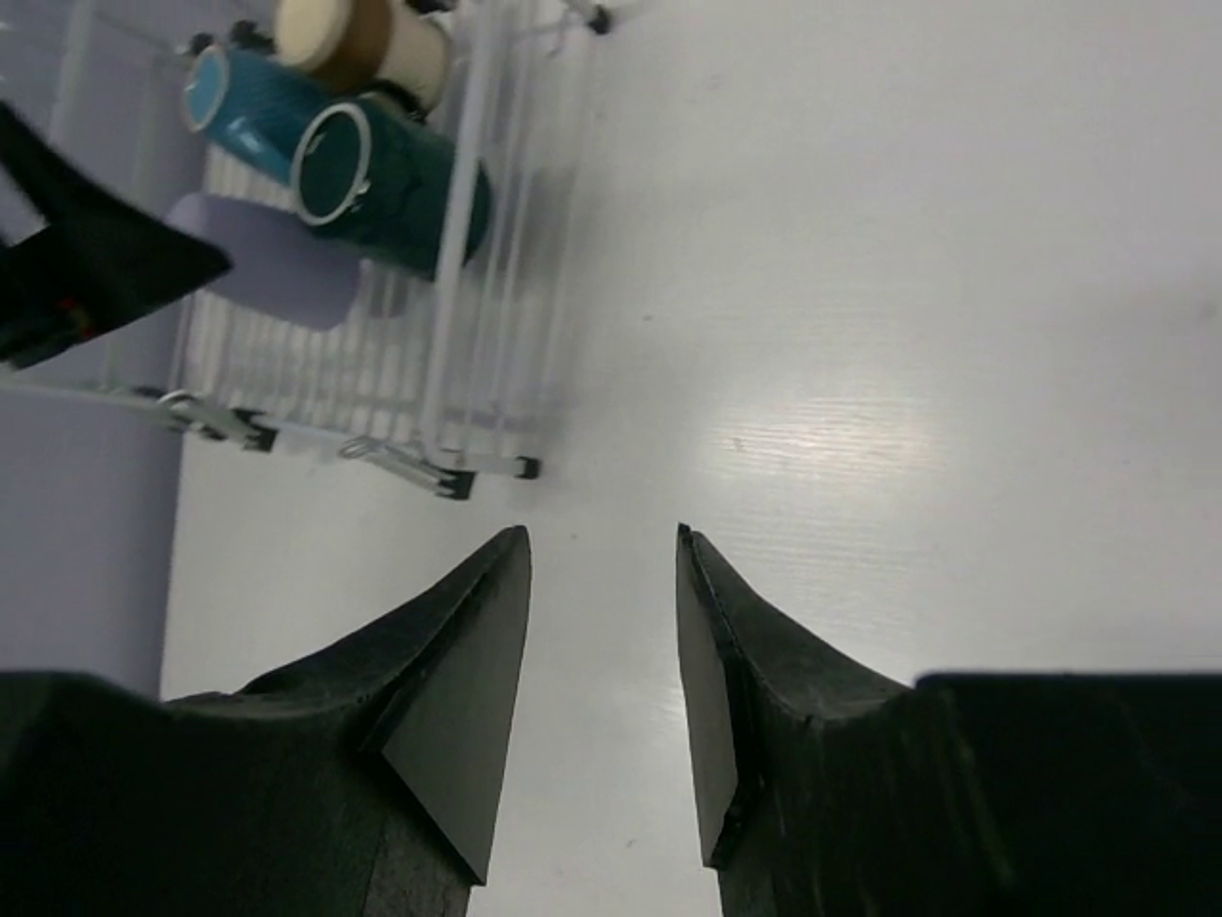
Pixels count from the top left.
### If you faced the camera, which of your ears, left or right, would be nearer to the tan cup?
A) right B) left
A)

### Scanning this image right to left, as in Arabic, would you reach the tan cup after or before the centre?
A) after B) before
A)

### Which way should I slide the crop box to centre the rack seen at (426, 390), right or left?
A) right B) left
B)

